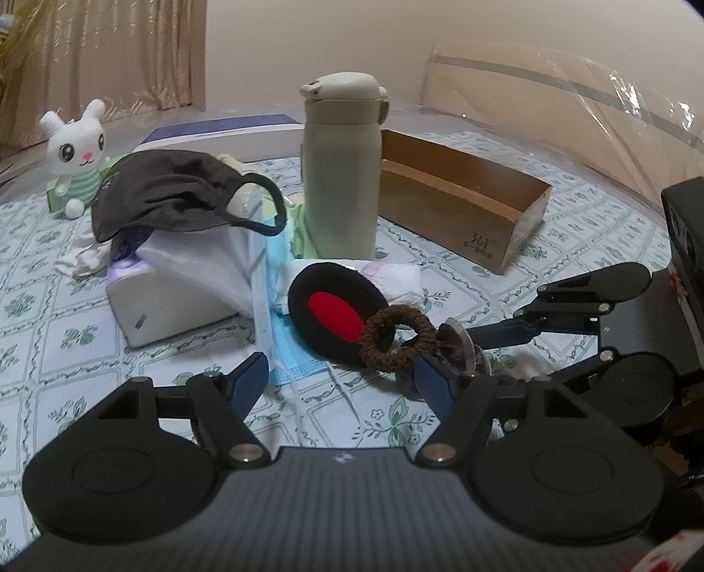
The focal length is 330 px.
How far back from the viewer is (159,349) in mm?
215

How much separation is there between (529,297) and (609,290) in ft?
0.467

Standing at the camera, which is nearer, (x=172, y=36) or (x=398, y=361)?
(x=398, y=361)

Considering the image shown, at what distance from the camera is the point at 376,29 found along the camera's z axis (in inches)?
51.16

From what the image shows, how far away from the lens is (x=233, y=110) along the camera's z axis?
118.2 centimetres

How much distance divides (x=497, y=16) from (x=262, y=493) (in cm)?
187.6

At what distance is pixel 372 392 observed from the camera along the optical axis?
20.2 centimetres

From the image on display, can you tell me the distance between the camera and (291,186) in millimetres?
479

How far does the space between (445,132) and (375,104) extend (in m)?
0.915

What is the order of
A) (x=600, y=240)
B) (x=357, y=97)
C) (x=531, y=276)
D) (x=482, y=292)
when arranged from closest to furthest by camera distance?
(x=357, y=97) → (x=482, y=292) → (x=531, y=276) → (x=600, y=240)

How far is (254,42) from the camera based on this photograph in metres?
1.092

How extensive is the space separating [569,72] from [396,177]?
1275 millimetres

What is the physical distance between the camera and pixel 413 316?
0.208 m

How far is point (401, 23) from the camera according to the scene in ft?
4.354

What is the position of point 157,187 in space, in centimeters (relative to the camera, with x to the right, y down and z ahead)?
(-13.1, -6.4, 20.0)

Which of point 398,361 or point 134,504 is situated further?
point 398,361

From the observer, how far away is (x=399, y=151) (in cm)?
57.9

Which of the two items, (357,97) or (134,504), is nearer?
(134,504)

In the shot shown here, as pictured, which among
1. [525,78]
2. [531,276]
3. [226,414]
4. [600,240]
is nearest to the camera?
[226,414]

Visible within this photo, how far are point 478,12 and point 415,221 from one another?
166.6 centimetres

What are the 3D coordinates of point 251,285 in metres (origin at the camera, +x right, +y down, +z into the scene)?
(-0.061, 0.005, 0.214)

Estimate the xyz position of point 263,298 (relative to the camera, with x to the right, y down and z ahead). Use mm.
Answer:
(-50, 12, 204)

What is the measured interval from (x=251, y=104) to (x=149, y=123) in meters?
0.454
